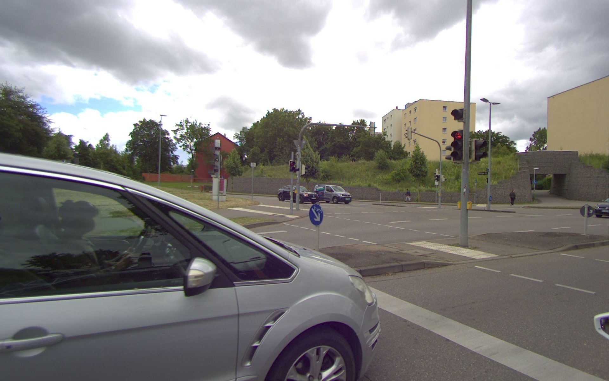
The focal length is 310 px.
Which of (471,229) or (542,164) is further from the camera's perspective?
(542,164)

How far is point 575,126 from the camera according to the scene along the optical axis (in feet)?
195

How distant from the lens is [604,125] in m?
54.4

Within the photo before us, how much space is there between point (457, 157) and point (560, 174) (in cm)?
4501

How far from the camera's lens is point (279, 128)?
71.7m

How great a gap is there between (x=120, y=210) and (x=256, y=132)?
74.1 m

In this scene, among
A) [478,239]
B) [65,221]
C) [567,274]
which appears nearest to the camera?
[65,221]

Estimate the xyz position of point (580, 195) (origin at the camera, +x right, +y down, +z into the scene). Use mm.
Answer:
(33466, 272, 38113)

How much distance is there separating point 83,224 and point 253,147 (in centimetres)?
7023

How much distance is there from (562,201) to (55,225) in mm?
42390

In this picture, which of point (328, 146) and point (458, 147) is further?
point (328, 146)

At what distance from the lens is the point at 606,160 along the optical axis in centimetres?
3775

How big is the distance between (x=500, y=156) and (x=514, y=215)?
3199cm

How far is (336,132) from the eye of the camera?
77.6 metres

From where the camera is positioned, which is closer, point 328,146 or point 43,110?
point 43,110

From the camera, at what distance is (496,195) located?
37647mm

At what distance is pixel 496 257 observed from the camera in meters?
7.16

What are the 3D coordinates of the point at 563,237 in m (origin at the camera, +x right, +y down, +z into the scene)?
(7.93, 1.33, 9.64)

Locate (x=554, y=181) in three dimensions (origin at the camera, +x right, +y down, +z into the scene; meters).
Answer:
(35.05, -1.59, 44.22)

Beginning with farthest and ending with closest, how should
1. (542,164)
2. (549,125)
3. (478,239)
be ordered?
(549,125)
(542,164)
(478,239)

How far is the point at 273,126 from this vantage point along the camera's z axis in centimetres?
7179

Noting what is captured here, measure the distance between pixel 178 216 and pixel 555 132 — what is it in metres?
81.2

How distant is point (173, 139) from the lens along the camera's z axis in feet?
252
